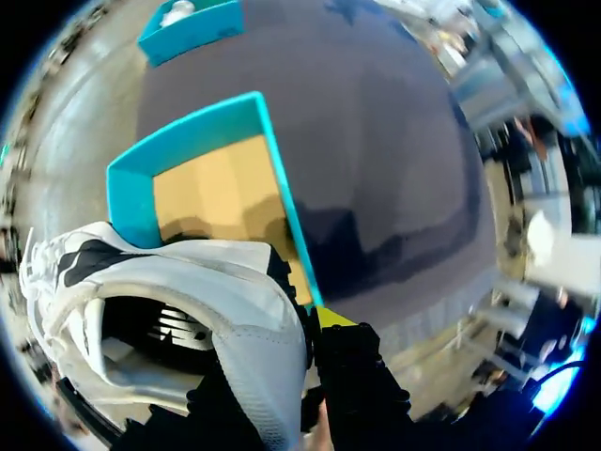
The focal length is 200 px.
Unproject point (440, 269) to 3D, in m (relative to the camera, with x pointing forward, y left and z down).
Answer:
(0.406, -0.362, 0.099)

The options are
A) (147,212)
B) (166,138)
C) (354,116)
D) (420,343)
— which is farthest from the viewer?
(420,343)

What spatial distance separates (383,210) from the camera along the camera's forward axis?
15.33 inches

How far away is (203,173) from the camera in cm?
35.8

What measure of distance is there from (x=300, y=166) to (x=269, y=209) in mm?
105

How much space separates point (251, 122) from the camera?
0.30 meters

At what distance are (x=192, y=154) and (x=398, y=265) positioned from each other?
0.49 meters

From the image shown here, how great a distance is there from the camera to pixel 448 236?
0.41m

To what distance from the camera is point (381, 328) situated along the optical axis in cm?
40.1

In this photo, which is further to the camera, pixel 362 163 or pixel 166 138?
pixel 362 163

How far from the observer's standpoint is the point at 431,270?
0.40 meters

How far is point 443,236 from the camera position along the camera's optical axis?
404 millimetres

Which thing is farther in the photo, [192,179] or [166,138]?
[192,179]

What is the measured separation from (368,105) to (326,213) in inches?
11.19

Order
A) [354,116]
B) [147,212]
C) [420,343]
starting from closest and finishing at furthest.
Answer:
[147,212]
[354,116]
[420,343]

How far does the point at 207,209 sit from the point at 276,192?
142mm

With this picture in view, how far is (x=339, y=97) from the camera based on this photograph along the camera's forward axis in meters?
0.38

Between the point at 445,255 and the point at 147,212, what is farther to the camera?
the point at 445,255

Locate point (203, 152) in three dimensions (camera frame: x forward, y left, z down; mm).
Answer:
(347, 193, -156)

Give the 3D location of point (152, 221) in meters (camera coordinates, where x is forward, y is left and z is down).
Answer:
(0.336, 0.308, -0.019)

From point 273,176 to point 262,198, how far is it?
48 millimetres

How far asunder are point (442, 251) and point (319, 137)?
15.88 inches

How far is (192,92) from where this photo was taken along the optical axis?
35.2 cm
